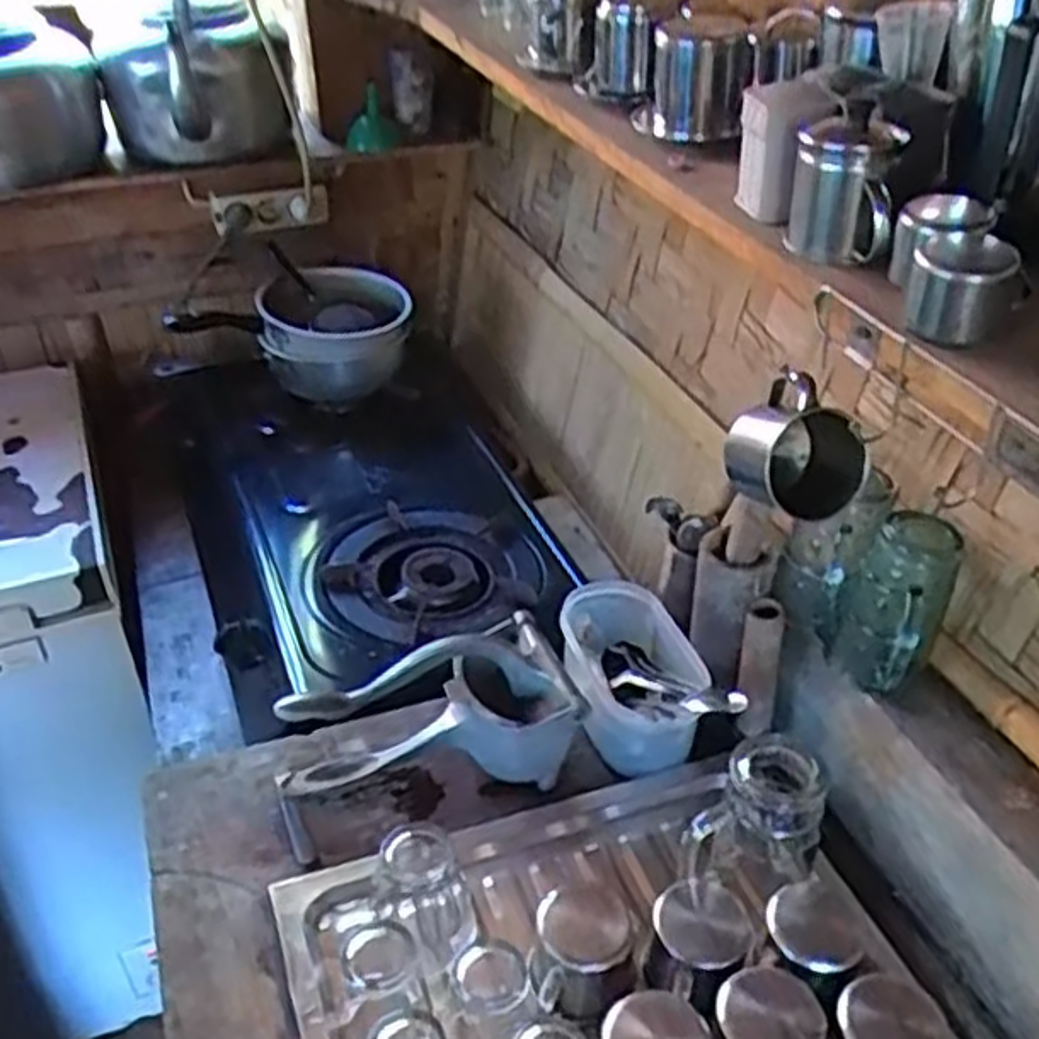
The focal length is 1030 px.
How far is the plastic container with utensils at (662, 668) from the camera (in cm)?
89.5
